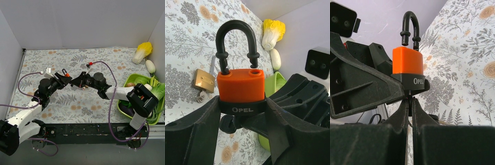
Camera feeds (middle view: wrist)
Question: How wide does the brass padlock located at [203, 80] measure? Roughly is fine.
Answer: Roughly 56 mm.

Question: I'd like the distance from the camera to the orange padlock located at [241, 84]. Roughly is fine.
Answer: Depth: 117 mm.

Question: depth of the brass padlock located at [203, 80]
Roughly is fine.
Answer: About 323 mm from the camera.

